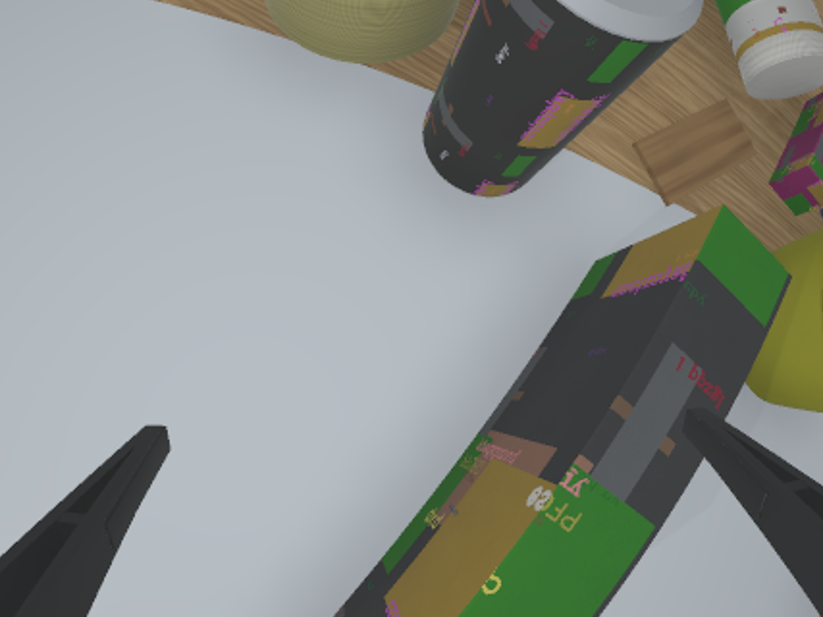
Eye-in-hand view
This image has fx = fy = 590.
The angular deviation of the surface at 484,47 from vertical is 0°.
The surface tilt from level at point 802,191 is 90°.
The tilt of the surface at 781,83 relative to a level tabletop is 90°.
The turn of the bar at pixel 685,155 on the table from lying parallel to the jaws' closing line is 27°.
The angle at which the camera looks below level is 78°.
